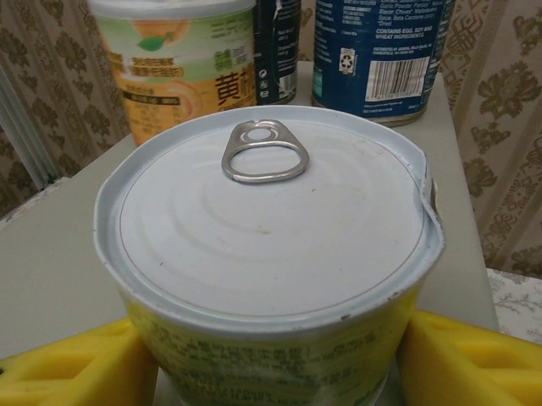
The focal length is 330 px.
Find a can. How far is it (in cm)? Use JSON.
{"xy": [269, 266], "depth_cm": 5.7}
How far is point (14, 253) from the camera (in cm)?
14.1
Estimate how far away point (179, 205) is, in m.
0.070
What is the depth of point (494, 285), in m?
0.537
